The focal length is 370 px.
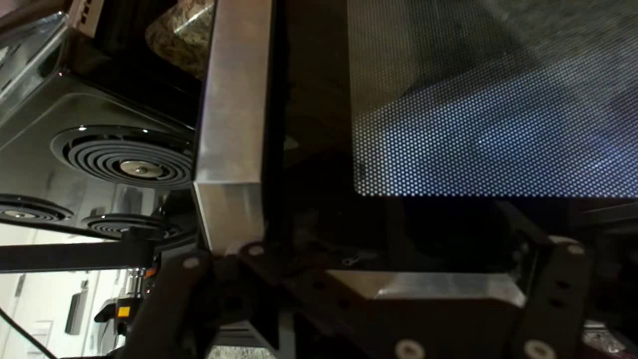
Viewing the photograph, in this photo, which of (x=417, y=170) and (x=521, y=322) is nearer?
(x=521, y=322)

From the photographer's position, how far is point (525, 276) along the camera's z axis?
13.1 centimetres

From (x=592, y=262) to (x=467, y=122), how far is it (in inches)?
3.23

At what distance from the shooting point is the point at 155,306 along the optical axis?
0.089 metres

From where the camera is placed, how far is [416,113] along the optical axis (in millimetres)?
176

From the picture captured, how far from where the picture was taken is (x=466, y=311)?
9.2cm

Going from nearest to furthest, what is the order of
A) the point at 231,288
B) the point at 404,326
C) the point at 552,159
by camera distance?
the point at 404,326
the point at 231,288
the point at 552,159

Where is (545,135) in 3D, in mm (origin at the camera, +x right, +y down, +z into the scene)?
(103, -21, 168)

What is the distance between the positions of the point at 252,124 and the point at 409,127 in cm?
7.6

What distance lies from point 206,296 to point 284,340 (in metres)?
0.026

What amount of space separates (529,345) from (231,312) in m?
0.081

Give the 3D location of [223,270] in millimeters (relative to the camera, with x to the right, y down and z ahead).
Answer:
(-30, 28, 112)

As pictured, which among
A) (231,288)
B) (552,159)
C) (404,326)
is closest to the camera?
(404,326)

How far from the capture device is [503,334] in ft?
0.274

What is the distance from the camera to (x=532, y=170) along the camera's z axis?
0.163 metres

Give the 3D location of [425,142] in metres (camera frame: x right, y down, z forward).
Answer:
(0.049, -0.018, 0.171)

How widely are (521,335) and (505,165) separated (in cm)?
10.7

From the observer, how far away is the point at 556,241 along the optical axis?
12.7 centimetres

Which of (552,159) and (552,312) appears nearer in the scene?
(552,312)

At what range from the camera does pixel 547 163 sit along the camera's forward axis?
163 mm

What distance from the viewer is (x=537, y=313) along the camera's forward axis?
8.1cm

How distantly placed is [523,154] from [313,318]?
0.430ft

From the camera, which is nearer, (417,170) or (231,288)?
(231,288)
